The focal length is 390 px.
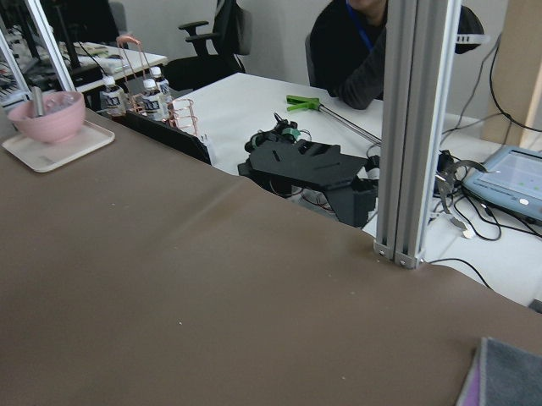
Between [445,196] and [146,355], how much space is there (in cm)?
62.1

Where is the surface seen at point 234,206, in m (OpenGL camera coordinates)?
(-0.068, -0.009, -0.705)

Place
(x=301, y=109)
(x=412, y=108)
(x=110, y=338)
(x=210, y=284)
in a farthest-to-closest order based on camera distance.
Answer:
(x=301, y=109), (x=210, y=284), (x=110, y=338), (x=412, y=108)

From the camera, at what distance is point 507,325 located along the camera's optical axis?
0.46 m

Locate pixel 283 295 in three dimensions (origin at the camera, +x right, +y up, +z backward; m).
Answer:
(0.015, -0.129, -0.537)

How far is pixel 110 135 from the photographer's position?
1.01 m

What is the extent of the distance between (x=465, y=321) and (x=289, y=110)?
879 mm

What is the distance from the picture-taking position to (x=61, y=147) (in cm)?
98.1

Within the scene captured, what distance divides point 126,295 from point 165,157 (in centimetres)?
39.2

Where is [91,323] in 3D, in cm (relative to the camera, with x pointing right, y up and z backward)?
(-24.9, -16.8, -54.0)

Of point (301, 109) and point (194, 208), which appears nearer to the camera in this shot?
point (194, 208)

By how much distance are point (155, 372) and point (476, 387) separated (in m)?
0.36

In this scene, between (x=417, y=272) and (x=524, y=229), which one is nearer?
(x=417, y=272)

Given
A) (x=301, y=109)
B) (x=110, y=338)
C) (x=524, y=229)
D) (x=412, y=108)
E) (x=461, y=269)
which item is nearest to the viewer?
(x=412, y=108)

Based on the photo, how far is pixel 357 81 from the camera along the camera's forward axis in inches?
44.33

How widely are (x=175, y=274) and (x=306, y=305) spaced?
0.681ft

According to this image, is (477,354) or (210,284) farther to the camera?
(210,284)

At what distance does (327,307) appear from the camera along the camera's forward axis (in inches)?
20.21

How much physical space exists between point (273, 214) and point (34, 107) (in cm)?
75.0

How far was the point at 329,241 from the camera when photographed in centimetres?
60.7

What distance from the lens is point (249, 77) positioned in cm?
151.5

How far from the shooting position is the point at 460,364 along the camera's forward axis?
16.98 inches

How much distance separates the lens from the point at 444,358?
1.440 ft
